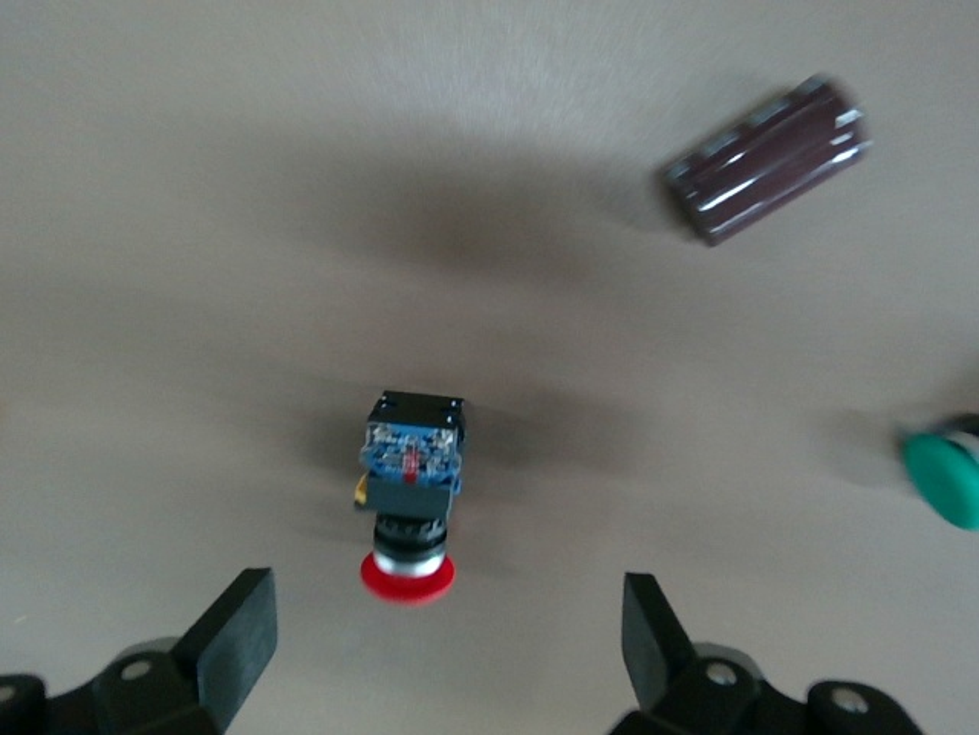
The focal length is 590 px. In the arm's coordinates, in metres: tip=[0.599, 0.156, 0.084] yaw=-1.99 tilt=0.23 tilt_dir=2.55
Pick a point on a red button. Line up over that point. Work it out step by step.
Red button: pixel (410, 490)
Spot straight below the gripper: (472, 444)
Offset right in the picture ≈ -0.022 m
Offset up in the picture ≈ -0.005 m
Picture right, in the arm's axes = (cos(yaw), sin(yaw)) = (cos(-1.99), sin(-1.99)) = (-0.407, -0.913)
Picture up, in the arm's axes = (-sin(yaw), cos(yaw)) = (0.913, -0.407)
Move = offset right × picture right + offset up × picture up = -0.022 × (-0.407, -0.913) + (-0.005) × (0.913, -0.407) = (0.004, 0.022) m
Target = tip + move = (0.599, 0.156) + (0.004, 0.022) = (0.603, 0.178) m
Length of the move = √(0.004² + 0.022²) = 0.022 m
Lined up before moving (within 0.02 m)? 0.022 ≥ 0.02, so no
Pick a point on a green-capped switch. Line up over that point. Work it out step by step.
Green-capped switch: pixel (941, 476)
Spot straight below the gripper: (472, 444)
Offset right in the picture ≈ 0.179 m
Offset up in the picture ≈ -0.003 m
Picture right, in the arm's axes = (cos(yaw), sin(yaw)) = (cos(-1.99), sin(-1.99)) = (-0.407, -0.913)
Picture up, in the arm's axes = (-sin(yaw), cos(yaw)) = (0.913, -0.407)
Move = offset right × picture right + offset up × picture up = 0.179 × (-0.407, -0.913) + (-0.003) × (0.913, -0.407) = (-0.076, -0.162) m
Target = tip + move = (0.599, 0.156) + (-0.076, -0.162) = (0.523, -0.006) m
Length of the move = √((-0.076)² + (-0.162)²) = 0.179 m
Lined up before moving (within 0.02 m)? 0.179 ≥ 0.02, so no
